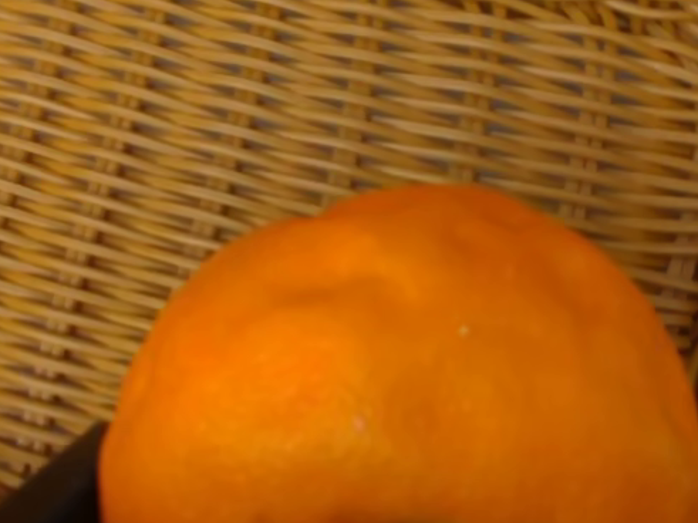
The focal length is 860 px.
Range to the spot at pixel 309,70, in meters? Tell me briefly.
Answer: From the lens, the spot at pixel 309,70 is about 0.188m away.
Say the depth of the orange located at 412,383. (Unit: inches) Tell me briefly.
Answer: The camera is separated from the orange located at 412,383 by 3.2in.
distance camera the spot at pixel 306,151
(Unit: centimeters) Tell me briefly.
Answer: The camera is separated from the spot at pixel 306,151 by 18.7cm.
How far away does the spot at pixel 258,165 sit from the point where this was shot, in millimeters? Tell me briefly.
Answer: The distance from the camera to the spot at pixel 258,165 is 187mm.
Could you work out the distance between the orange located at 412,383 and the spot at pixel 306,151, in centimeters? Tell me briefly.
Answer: distance from the orange located at 412,383 to the spot at pixel 306,151 is roughly 11.3cm
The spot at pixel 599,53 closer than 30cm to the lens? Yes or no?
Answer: Yes
